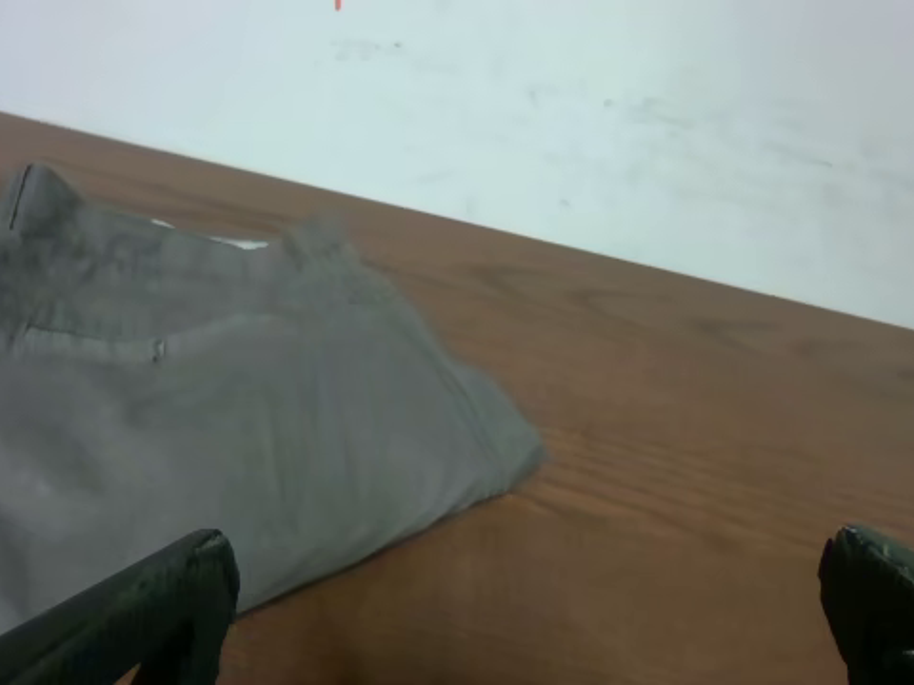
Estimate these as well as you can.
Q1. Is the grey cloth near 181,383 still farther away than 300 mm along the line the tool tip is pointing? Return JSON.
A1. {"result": false}

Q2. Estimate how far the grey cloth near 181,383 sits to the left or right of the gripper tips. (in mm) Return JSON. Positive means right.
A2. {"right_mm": -170}

